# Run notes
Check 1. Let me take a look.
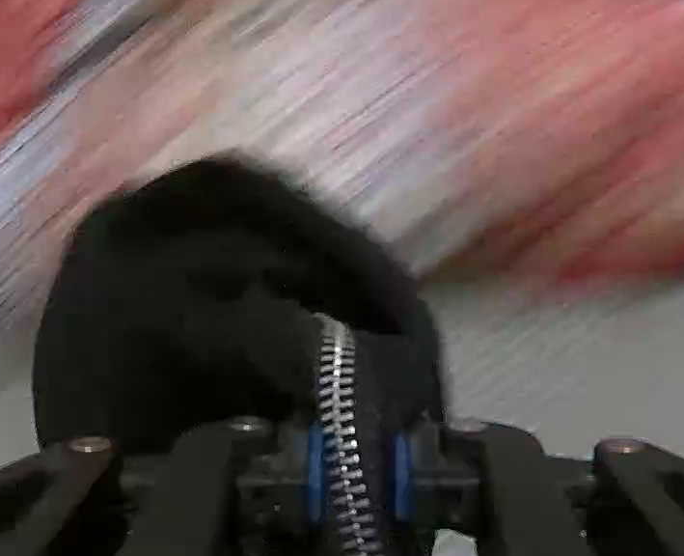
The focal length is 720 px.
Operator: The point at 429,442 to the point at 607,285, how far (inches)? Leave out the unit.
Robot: 15.3
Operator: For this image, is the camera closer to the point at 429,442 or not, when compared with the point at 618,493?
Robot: No
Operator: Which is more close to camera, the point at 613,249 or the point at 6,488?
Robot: point at 6,488
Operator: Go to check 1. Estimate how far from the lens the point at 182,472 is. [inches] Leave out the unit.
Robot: 3.4
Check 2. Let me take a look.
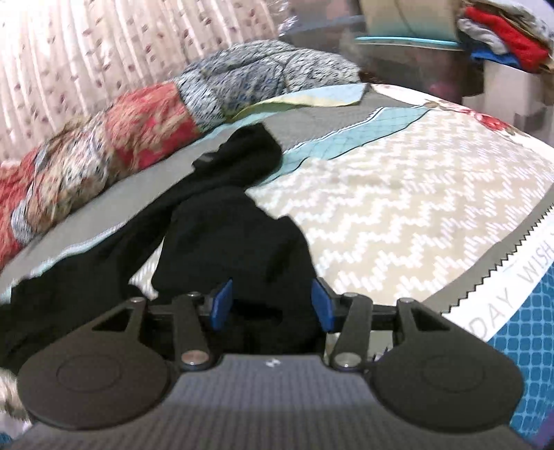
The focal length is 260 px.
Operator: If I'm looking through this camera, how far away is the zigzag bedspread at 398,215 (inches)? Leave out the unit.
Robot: 8.4
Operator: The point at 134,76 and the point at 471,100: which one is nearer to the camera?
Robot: point at 471,100
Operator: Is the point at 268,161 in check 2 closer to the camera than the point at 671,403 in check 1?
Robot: Yes
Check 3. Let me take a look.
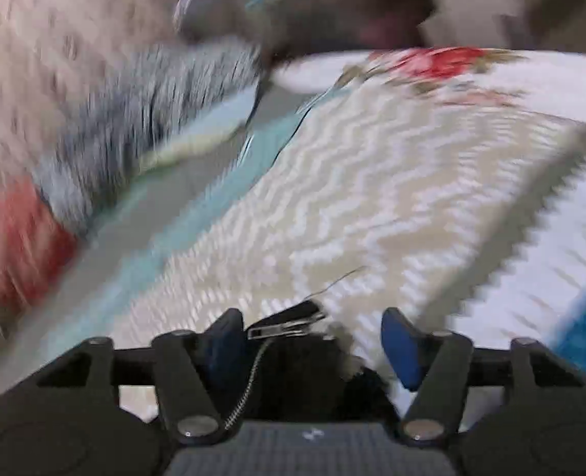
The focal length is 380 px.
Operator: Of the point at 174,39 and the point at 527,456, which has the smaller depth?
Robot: point at 527,456
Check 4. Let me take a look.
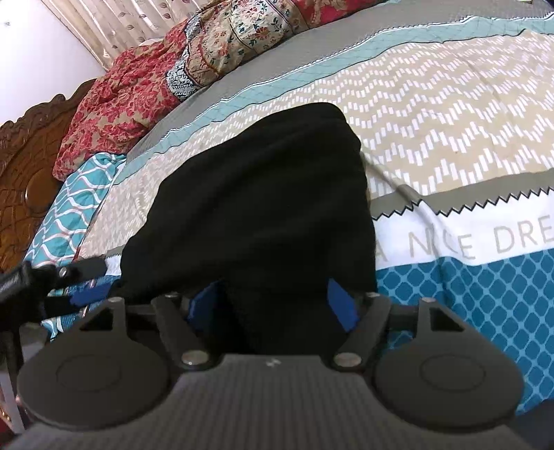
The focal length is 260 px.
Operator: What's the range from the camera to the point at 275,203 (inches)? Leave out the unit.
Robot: 5.6
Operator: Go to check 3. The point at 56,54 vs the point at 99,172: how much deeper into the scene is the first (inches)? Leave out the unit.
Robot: 13.1
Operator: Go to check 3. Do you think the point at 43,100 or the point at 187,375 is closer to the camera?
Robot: point at 187,375
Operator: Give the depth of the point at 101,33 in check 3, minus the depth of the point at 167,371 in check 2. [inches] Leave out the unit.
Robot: 38.1
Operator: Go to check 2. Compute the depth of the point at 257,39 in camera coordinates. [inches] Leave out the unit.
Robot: 39.0
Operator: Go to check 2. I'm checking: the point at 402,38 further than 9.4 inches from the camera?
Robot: Yes
